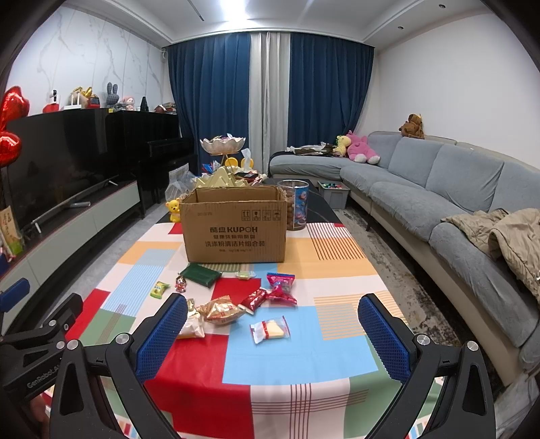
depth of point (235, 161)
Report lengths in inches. about 59 inches
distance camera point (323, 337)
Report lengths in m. about 0.30 meters
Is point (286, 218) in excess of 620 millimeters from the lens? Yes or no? no
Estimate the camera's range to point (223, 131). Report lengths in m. about 2.56 meters
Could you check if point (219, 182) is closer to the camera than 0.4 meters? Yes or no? no
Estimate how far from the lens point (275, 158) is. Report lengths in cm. about 223 centimeters
